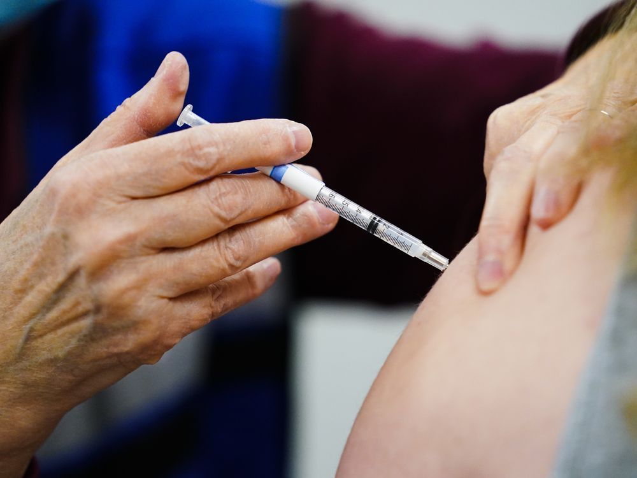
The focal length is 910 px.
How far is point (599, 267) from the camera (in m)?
0.262
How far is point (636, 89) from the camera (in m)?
0.301
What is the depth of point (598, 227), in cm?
26.8
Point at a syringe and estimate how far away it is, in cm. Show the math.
Location: (337, 204)
Endpoints: (181, 114), (446, 267)
Span in the image = √((446 - 181)² + (267 - 114)²) = 306 px
Real span ≈ 12.0 cm
Distance from the camera = focal length × real span / span in the image = 910 × 12.0 / 306 = 35.7 cm
